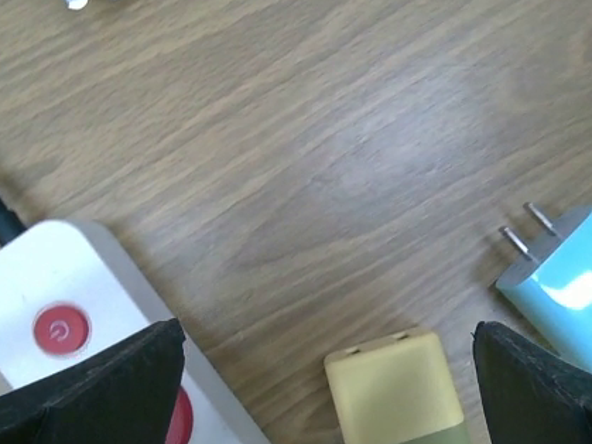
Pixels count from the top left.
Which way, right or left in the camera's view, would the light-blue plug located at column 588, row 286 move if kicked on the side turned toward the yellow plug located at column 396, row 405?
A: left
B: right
B

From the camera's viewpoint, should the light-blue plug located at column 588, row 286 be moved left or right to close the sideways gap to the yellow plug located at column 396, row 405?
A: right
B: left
B

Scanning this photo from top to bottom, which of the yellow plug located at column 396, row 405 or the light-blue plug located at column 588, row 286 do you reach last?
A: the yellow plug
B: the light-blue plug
A

